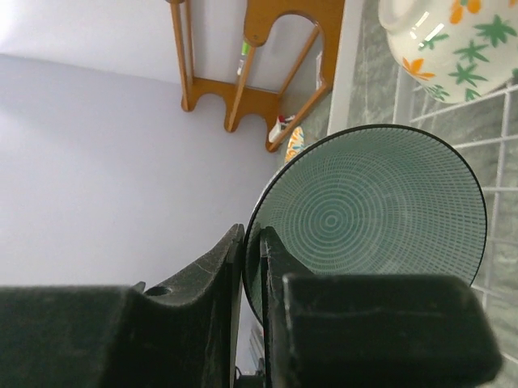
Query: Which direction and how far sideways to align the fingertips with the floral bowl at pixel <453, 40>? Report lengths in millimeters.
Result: Close to 99 mm to the right.
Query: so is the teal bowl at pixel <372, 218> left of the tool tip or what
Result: Nope.
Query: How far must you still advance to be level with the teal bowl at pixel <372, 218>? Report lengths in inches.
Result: About 0.5 in.
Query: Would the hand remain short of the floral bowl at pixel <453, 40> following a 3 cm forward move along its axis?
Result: Yep.
